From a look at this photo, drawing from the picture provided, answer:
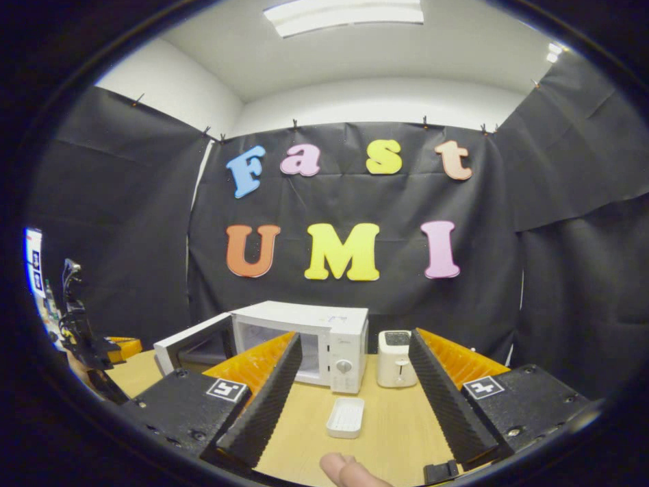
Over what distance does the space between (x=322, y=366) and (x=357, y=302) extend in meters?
0.50

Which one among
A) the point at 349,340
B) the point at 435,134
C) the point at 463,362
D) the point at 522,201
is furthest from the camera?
the point at 435,134

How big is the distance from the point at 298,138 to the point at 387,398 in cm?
150.8

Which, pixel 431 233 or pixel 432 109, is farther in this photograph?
pixel 432 109

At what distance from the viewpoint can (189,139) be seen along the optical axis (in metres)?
1.12

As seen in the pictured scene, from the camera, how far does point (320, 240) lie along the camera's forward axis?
1.08 meters

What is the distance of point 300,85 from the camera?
71.15 inches

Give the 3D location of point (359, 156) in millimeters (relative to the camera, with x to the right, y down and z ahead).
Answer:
(191, -564, 1154)

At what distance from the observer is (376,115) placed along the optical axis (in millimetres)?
1361

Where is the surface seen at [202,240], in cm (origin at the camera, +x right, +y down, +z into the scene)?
(-72.0, -2.6, 115.1)

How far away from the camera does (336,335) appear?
505mm

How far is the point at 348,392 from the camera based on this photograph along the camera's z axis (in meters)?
0.48

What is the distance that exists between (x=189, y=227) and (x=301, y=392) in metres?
1.21

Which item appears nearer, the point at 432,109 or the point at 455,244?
the point at 455,244

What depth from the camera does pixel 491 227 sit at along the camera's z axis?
0.90m

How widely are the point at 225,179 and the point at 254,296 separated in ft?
2.68

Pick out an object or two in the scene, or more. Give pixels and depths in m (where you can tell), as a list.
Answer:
- empty white dish (346, 416)
- toaster (393, 367): 0.533 m
- microwave (337, 325): 0.567 m

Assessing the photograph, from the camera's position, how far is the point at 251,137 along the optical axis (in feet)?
4.18
